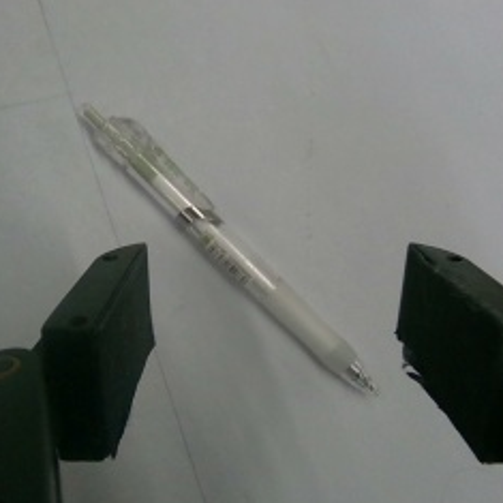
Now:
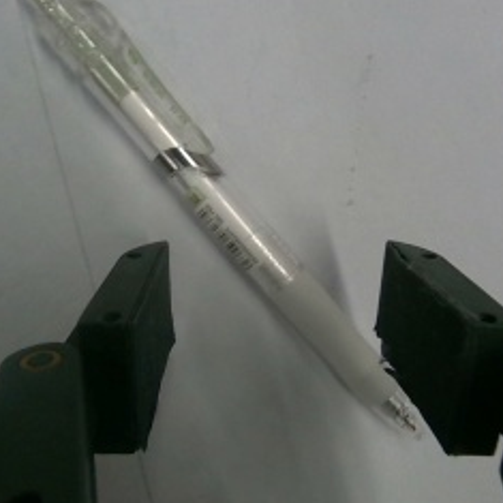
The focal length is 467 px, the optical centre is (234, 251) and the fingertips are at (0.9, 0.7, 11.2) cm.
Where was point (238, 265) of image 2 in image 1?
[237, 282]
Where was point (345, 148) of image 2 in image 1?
[301, 201]
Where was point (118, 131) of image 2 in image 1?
[151, 200]
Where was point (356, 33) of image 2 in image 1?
[301, 126]
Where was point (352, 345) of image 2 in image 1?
[319, 331]
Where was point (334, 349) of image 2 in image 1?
[309, 336]
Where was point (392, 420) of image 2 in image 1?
[354, 383]
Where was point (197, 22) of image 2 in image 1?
[197, 127]
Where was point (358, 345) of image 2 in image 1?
[324, 331]
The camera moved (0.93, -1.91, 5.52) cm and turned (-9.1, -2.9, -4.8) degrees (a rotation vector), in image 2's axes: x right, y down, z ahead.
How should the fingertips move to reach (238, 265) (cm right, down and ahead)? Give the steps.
Match in image 1: (237, 282)
Lens distortion: small
With the camera's turn undone = (237, 282) rotated by (9.1, 2.9, 4.8) degrees = (261, 209)
Disparity in y = 209 - 265 = -56 px
Pixels from centre = 209 - 251 = -42 px
Depth = (focal length * move down - pixels from centre * move ahead) / disparity = (467 * (-1.91) - (-42) * 5.52) / (-56) = (-891.97 - (-231.84)) / (-56) = -660.13 / (-56) = 11.8 cm
Right of the camera = (x - centre x) * depth / focal length = (238 - 234) * 11.8 / 467 = 0.1 cm
Down from the camera = (y - centre y) * depth / focal length = (265 - 251) * 11.8 / 467 = 0.4 cm
Offset = (right, down, depth) - fingertips = (0.1, 0.4, 11.8) - (0.9, 0.7, 11.2) = (-0.8, -0.3, 0.6) cm
Would the fingertips close on that exact spot? maybe
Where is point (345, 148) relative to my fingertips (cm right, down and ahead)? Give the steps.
Match in image 1: (301, 201)
Lens distortion: small
With the camera's turn undone = (301, 201) rotated by (9.1, 2.9, 4.8) degrees = (335, 130)
Disparity in y = 130 - 148 = -18 px
Pixels from centre = 130 - 251 = -121 px
Depth = (focal length * move down - pixels from centre * move ahead) / disparity = (467 * (-1.91) - (-121) * 5.52) / (-18) = (-891.97 - (-667.92)) / (-18) = -224.05 / (-18) = 12.4 cm
Right of the camera = (x - centre x) * depth / focal length = (345 - 234) * 12.4 / 467 = 2.9 cm
Down from the camera = (y - centre y) * depth / focal length = (148 - 251) * 12.4 / 467 = -2.7 cm
Offset = (right, down, depth) - fingertips = (2.9, -2.7, 12.4) - (0.9, 0.7, 11.2) = (2.0, -3.4, 1.2) cm
Would the fingertips close on that exact spot? no
